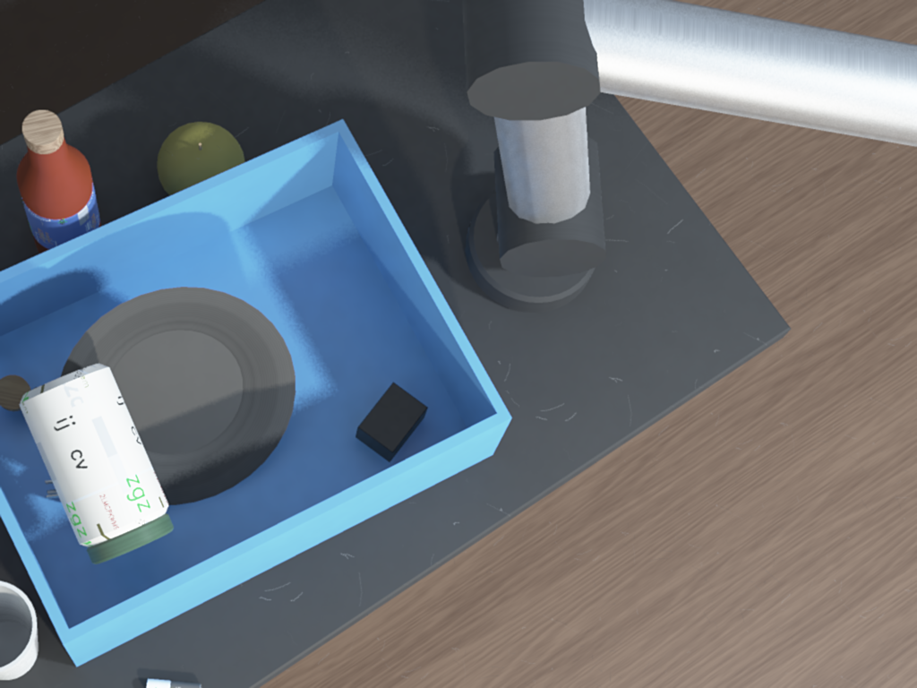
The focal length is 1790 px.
How far is the cylinder near (12, 391) from me, looking through this camera? -> 152 cm
Estimate depth: point (858, 546). -> 253 cm
Need depth of the bottle near (55, 184) from the camera. -> 145 cm
